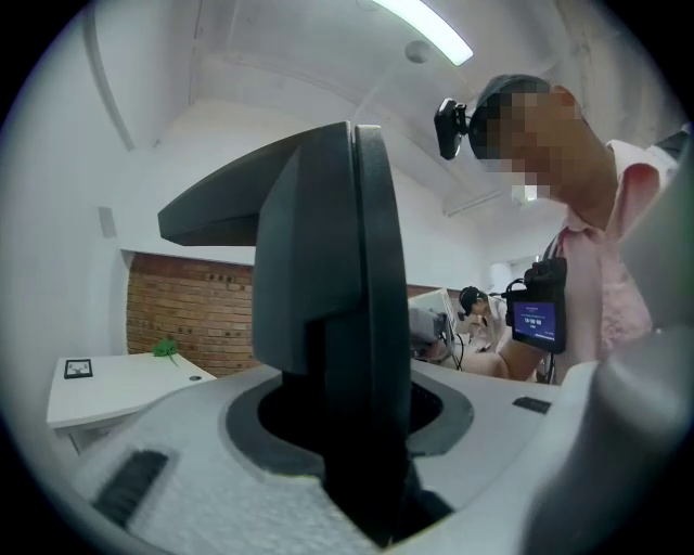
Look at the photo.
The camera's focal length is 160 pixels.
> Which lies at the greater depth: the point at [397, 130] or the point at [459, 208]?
The point at [459, 208]
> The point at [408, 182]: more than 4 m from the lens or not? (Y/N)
N
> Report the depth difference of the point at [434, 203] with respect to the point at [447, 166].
About 0.48 m
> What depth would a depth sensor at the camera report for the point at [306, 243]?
About 0.07 m
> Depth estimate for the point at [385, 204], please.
About 0.07 m
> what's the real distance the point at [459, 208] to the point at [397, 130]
About 1.80 m
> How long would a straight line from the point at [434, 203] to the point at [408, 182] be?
About 0.64 m
